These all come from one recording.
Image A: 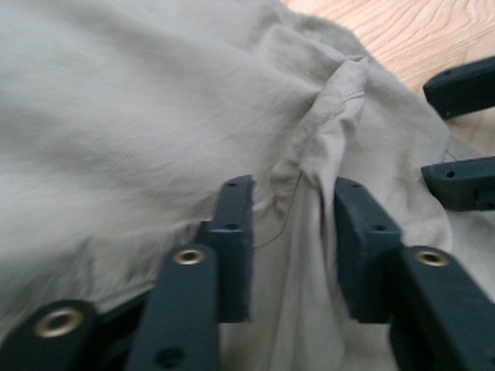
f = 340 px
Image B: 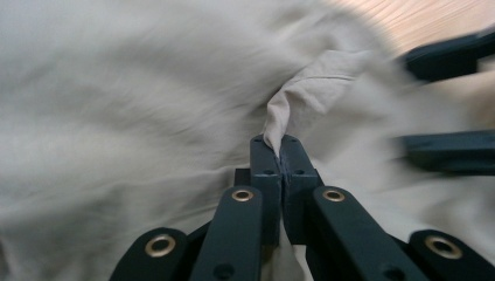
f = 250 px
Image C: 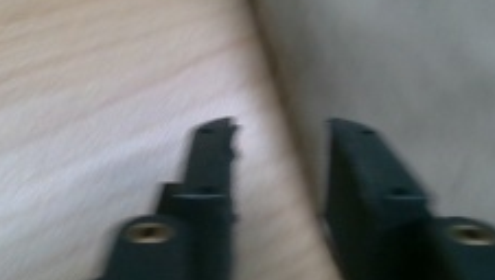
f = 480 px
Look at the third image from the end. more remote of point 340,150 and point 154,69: point 154,69
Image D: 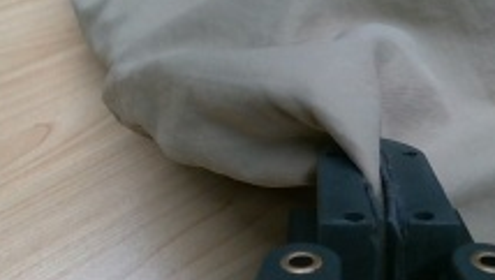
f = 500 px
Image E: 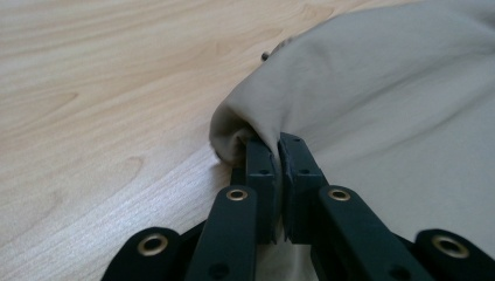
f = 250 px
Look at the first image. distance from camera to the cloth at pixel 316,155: 10.6 centimeters
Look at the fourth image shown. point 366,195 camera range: 8.4 centimeters
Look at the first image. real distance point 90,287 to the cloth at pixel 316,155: 7.7 centimeters
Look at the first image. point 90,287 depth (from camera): 9.4 centimeters
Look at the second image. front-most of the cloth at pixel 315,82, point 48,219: point 48,219
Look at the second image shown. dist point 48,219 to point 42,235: 0.5 centimeters
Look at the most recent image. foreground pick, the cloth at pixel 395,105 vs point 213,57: the cloth at pixel 395,105
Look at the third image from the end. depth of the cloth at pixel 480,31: 17.4 centimeters
